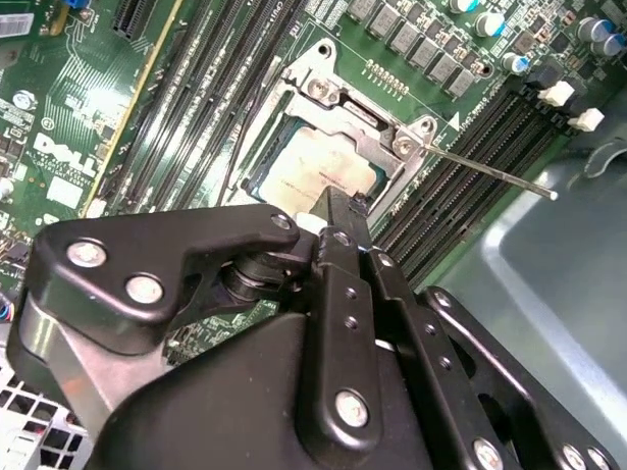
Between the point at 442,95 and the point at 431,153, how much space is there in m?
0.03

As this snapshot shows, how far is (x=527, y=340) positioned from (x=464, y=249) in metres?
0.06

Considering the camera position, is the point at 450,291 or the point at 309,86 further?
the point at 450,291

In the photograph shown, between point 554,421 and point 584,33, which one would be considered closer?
point 554,421

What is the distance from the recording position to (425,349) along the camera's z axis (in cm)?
8.6

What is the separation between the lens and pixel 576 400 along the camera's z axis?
13.8cm

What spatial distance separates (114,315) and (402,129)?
14.6 cm

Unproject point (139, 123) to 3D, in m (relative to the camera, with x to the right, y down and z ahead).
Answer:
(-0.071, -0.045, 0.163)

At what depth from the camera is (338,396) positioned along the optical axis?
6.4 centimetres

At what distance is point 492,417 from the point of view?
0.10 metres

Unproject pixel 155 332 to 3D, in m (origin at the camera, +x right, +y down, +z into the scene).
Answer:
(-0.026, 0.016, 0.067)

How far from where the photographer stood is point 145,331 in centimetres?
6.5

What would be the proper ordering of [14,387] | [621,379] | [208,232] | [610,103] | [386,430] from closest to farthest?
[386,430]
[208,232]
[621,379]
[610,103]
[14,387]

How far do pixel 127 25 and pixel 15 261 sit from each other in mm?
133

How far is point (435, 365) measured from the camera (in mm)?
82

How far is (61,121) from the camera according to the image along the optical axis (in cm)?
16.8

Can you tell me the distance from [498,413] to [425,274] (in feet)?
0.41

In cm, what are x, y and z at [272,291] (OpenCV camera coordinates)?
(-1.1, 1.5, 11.1)

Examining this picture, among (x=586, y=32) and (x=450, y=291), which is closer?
(x=586, y=32)

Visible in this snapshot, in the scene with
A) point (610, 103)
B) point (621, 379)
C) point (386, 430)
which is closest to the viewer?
point (386, 430)

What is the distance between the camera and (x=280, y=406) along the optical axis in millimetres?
65

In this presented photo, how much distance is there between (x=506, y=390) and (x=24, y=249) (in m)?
0.21

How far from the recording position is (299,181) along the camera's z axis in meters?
0.18
